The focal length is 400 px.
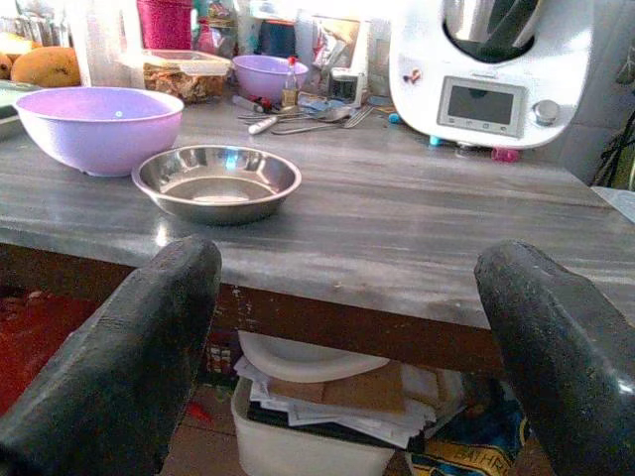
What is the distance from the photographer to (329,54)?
2.615 ft

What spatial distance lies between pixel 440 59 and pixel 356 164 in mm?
265

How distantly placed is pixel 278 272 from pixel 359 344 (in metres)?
0.09

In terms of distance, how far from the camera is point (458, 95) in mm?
607

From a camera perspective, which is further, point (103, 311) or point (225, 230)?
point (225, 230)

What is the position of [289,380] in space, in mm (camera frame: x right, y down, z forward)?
(-51, 274, 734)

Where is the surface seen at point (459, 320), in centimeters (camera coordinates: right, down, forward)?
(9.7, 6.1, 27.2)

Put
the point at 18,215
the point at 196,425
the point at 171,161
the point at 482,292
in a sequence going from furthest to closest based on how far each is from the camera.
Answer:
1. the point at 196,425
2. the point at 171,161
3. the point at 18,215
4. the point at 482,292

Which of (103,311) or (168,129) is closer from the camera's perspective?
(103,311)

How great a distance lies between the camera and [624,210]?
1.562 ft

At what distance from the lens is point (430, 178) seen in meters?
0.48

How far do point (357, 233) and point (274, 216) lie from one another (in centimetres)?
7.3

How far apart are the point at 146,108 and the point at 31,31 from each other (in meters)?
0.53

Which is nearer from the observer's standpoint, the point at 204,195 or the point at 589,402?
the point at 589,402

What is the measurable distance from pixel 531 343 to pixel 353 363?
72.3 centimetres

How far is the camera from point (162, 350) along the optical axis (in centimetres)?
6.7

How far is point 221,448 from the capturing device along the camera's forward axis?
0.90 metres

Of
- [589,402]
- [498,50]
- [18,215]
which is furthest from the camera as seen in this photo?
[498,50]

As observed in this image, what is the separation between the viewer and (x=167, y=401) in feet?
0.23

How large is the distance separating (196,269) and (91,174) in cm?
35.1

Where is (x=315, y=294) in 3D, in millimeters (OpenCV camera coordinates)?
(-1, 44, 280)

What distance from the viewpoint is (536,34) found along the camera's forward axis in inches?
24.56

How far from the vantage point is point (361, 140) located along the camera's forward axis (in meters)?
0.60
